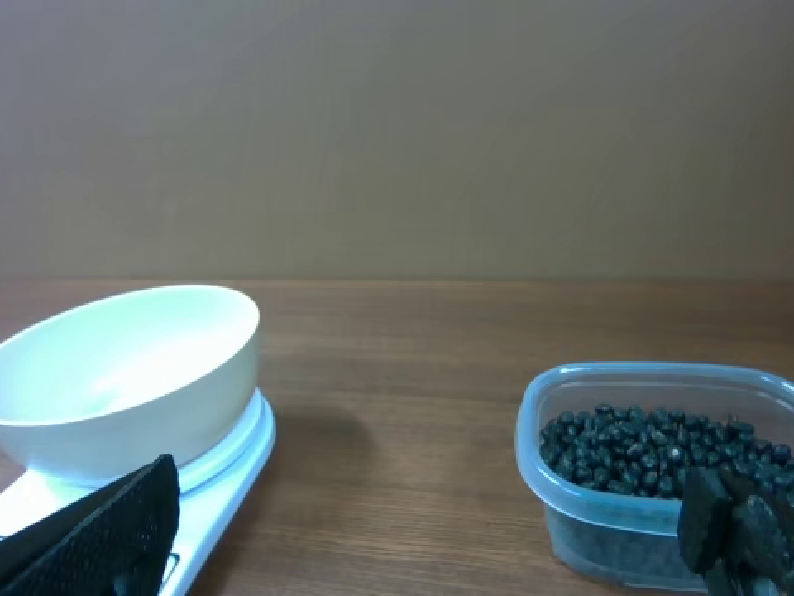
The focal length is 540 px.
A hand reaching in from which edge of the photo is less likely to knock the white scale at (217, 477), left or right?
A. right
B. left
A
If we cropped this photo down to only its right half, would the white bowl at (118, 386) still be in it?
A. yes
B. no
B
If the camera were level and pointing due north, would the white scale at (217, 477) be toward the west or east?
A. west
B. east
A
